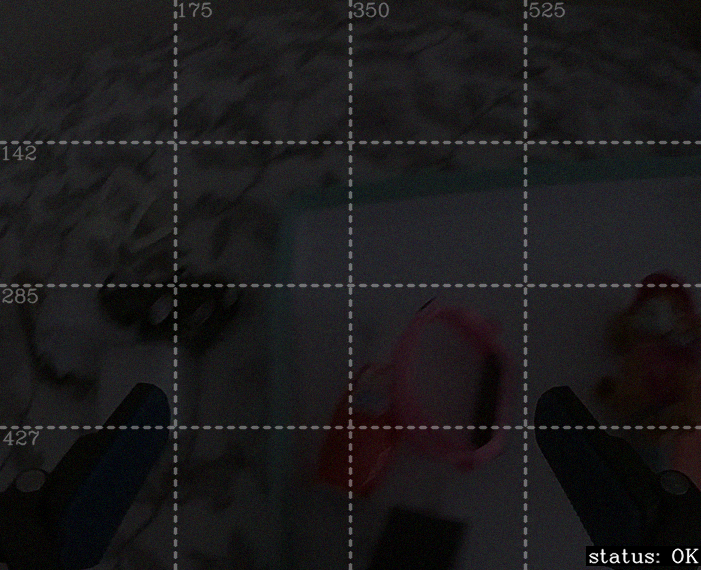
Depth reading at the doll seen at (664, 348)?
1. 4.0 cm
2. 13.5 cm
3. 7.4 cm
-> 2
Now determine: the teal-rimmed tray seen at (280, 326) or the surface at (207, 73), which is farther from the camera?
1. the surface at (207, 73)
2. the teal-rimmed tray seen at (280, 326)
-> 1
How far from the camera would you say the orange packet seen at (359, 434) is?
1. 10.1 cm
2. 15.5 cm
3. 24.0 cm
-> 2
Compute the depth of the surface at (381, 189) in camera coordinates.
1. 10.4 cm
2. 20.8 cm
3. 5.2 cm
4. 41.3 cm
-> 2
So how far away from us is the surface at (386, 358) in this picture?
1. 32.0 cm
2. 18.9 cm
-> 2
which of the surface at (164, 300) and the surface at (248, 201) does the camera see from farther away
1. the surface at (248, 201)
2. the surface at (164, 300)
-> 1
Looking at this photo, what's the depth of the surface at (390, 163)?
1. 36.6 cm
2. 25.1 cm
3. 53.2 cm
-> 2
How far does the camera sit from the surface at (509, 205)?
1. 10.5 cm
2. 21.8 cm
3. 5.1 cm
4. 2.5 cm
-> 2
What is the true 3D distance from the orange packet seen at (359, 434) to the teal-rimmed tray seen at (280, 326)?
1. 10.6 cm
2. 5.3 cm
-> 2
